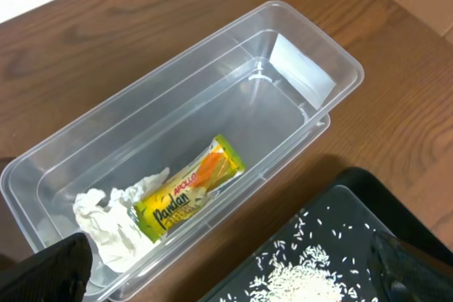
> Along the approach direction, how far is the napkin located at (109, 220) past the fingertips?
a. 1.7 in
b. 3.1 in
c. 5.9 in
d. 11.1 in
c
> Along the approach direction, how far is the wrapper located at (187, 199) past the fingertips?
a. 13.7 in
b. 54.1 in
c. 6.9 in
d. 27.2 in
c
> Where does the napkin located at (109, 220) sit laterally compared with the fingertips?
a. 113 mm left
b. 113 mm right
a
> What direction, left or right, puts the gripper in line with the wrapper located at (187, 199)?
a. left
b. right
a
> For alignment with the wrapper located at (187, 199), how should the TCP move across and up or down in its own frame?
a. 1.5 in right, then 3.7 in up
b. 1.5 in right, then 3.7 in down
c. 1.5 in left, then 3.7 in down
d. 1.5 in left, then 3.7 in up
c
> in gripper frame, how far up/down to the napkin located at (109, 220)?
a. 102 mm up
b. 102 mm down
b
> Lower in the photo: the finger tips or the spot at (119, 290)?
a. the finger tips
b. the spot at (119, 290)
b
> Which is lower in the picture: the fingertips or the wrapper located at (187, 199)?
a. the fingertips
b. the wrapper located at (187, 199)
a
